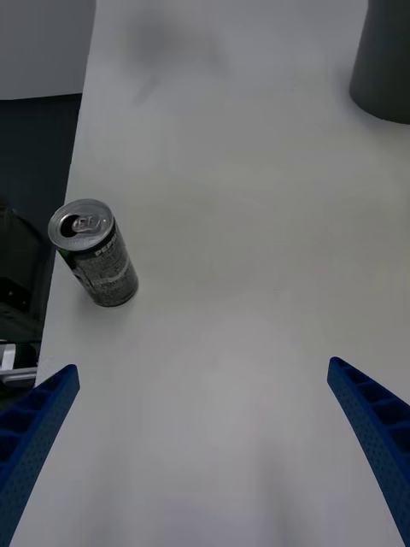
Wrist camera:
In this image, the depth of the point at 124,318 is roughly 32.6 cm.
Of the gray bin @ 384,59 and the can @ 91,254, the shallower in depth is the can.
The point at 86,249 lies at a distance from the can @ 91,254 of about 0.7 cm.
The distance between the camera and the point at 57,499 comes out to 24.6 cm.
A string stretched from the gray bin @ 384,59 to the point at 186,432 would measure 51.2 cm.
